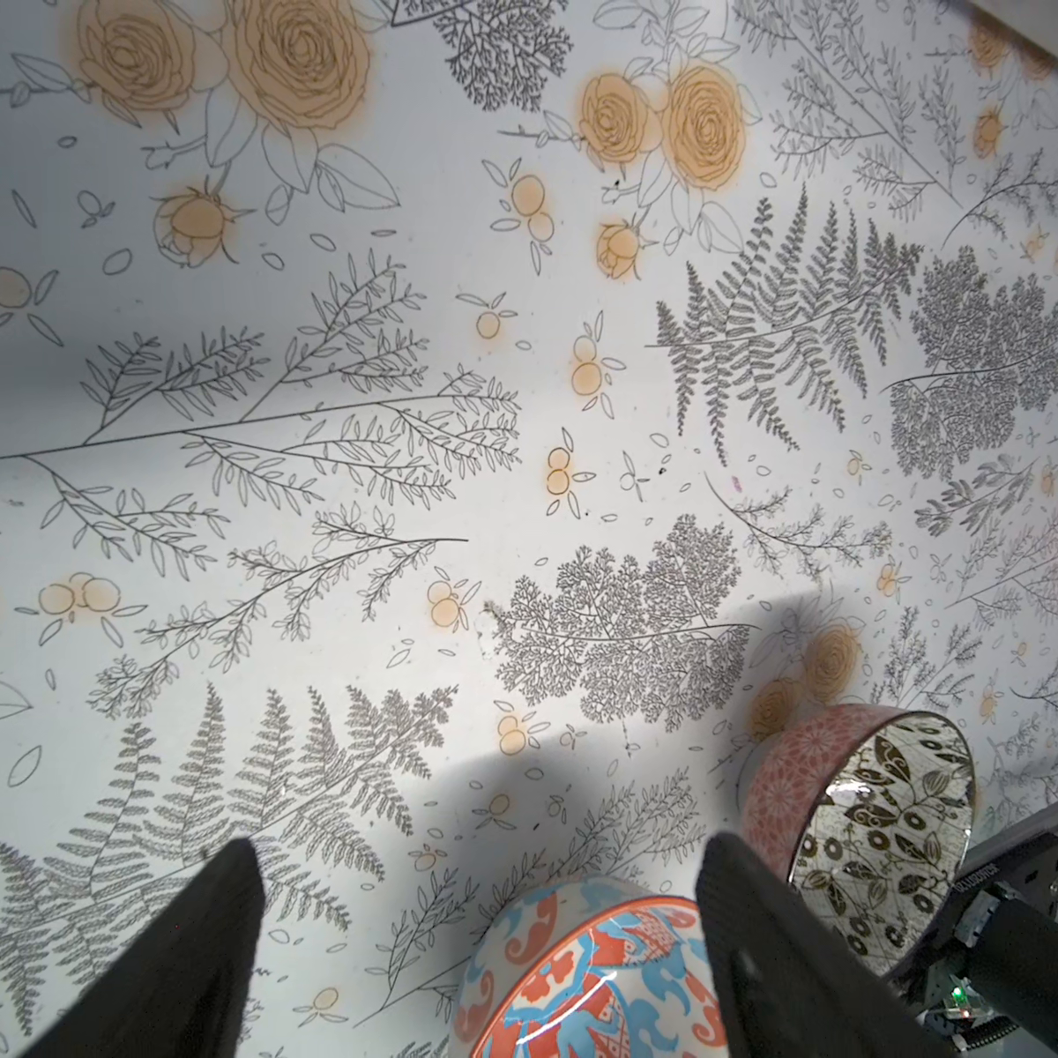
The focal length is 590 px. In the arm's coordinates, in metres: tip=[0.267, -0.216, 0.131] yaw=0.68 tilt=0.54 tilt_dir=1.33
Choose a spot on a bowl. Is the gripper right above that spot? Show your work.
Bowl: pixel (585, 979)
Where the gripper would land: (327, 638)
Gap right in the image ~ 0.102 m
Gap up in the image ~ -0.154 m
Image right, in the arm's axes = (cos(yaw), sin(yaw)) = (cos(0.68), sin(0.68)) = (0.778, 0.629)
Image up, in the arm's axes = (-sin(yaw), cos(yaw)) = (-0.629, 0.778)
Move = gap right * image right + gap up * image up = 0.102 * (0.778, 0.629) + (-0.154) * (-0.629, 0.778) = (0.176, -0.056) m
Goal = tip + move = (0.267, -0.216) + (0.176, -0.056) = (0.443, -0.272) m
Length of the move = sqrt(0.176**2 + (-0.056)**2) = 0.185 m
Lined up (within 0.02 m)? 0.185 >= 0.02, so no
